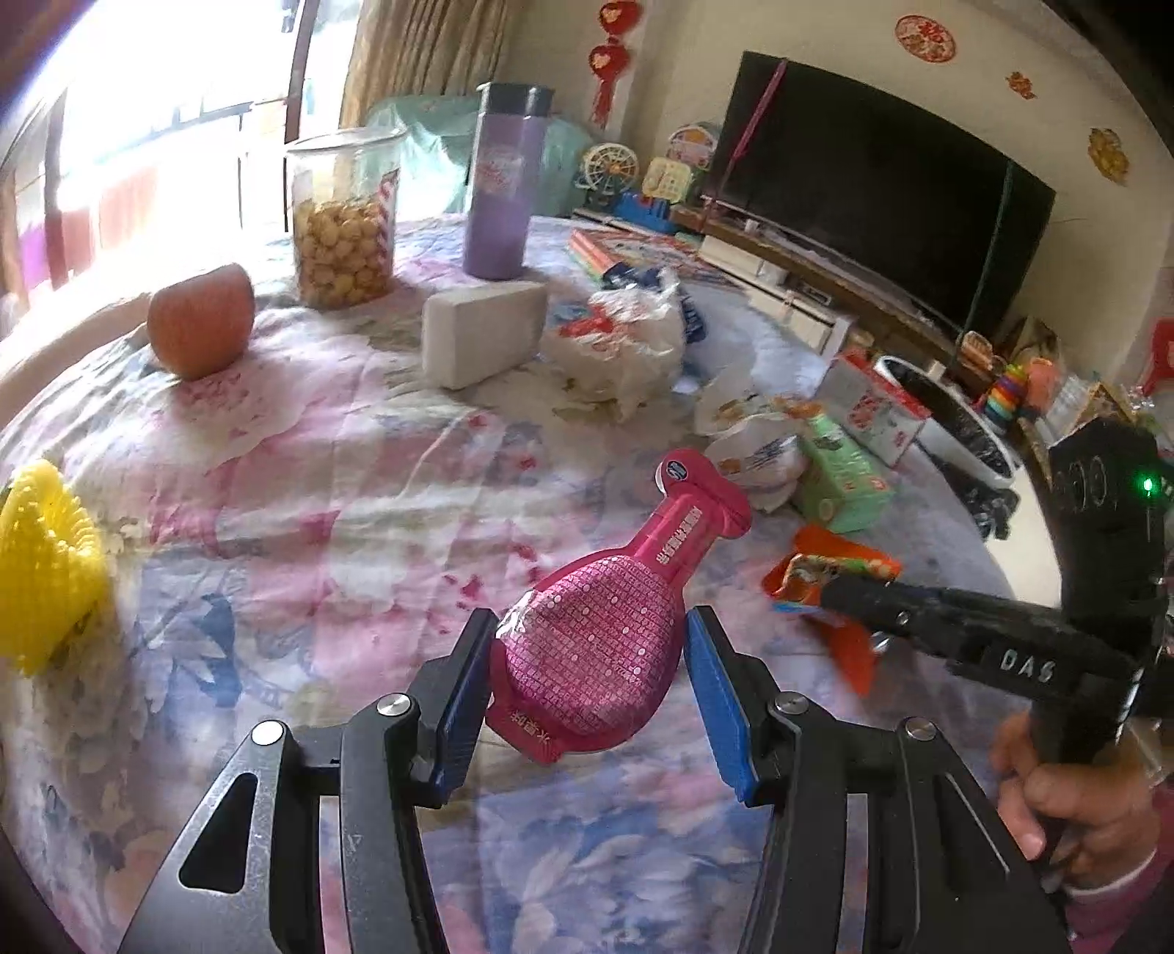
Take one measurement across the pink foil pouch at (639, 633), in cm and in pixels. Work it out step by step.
Real span ~ 3.9 cm
Edges: (569, 563), (677, 671)
Apparent span = sqrt((677 - 569)**2 + (671 - 563)**2) = 153 px
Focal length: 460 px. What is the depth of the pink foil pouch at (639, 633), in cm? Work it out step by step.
Distance from the camera = focal length * real span / apparent span = 460 * 3.9 / 153 = 11.7 cm
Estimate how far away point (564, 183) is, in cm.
145.2
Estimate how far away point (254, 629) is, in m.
0.148
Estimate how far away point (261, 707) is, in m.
0.128
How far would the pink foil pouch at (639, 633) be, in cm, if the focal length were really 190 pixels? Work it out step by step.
Distance from the camera = focal length * real span / apparent span = 190 * 3.9 / 153 = 4.8 cm
